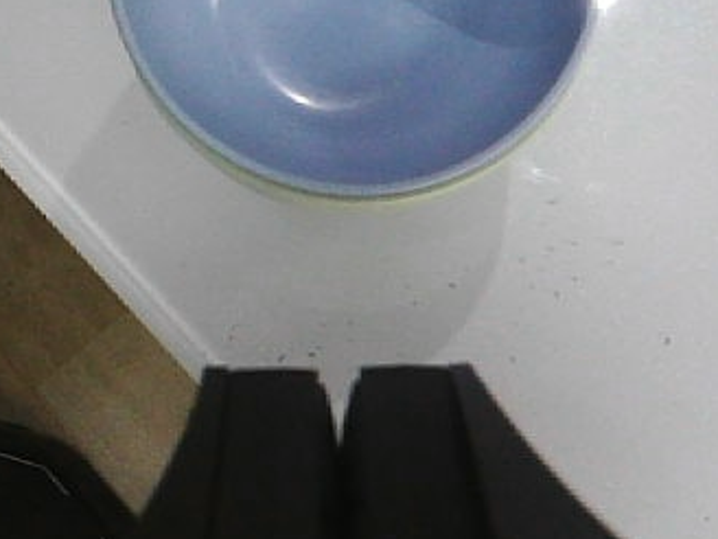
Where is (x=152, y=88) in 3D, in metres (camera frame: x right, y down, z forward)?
(-0.055, -0.047, 0.279)

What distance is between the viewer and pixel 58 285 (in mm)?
1101

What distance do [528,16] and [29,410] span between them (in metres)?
0.86

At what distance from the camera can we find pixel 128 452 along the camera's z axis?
1057 millimetres

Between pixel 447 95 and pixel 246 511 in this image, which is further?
pixel 447 95

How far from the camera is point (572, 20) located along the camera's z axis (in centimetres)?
29.7

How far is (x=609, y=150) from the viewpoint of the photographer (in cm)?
35.0

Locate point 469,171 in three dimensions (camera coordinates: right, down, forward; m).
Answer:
(0.029, -0.026, 0.283)

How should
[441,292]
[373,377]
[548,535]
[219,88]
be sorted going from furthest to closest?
1. [441,292]
2. [219,88]
3. [373,377]
4. [548,535]

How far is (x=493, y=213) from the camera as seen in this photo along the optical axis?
1.128 feet

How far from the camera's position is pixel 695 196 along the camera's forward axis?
1.137ft

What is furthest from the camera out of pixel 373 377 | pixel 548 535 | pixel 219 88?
pixel 219 88

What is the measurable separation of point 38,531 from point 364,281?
73.8 cm

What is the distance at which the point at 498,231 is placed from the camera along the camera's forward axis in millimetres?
342

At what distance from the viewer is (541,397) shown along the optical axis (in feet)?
1.08

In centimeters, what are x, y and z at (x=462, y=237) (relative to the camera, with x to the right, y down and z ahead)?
(3.3, -1.0, 34.1)

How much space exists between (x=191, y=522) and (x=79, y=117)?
280 mm

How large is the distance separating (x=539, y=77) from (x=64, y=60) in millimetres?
160

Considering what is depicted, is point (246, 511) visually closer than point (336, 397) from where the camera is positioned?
Yes

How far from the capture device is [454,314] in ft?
1.10

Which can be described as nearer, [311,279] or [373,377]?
[373,377]

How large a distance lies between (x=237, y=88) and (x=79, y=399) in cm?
80.4

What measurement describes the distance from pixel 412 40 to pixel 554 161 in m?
0.06
